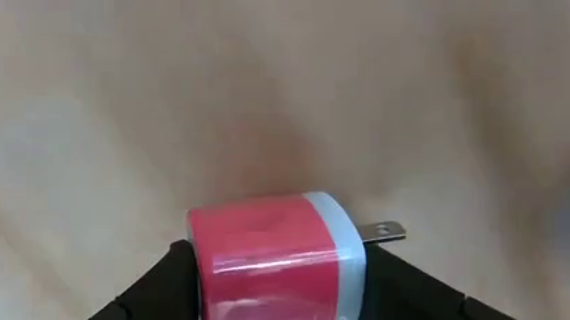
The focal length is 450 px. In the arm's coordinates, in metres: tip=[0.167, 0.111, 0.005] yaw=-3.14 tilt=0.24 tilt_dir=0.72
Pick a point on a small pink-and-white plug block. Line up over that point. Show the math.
Small pink-and-white plug block: pixel (276, 273)
Going straight down, the gripper lands at: (287, 266)
Offset right in the picture ≈ -0.001 m
Offset up in the picture ≈ 0.011 m
Picture right, in the arm's axes = (cos(yaw), sin(yaw)) = (cos(-3.14), sin(-3.14)) = (-1.000, -0.002)
Picture up, in the arm's axes = (-sin(yaw), cos(yaw)) = (0.002, -1.000)
Move = offset right × picture right + offset up × picture up = -0.001 × (-1.000, -0.002) + 0.011 × (0.002, -1.000) = (0.001, -0.011) m
New position = tip + move = (0.167, 0.111) + (0.001, -0.011) = (0.168, 0.100) m
Length of the move = √(0.001² + (-0.011)²) = 0.011 m
Already lined up (within 0.02 m)? 0.011 < 0.02, so yes
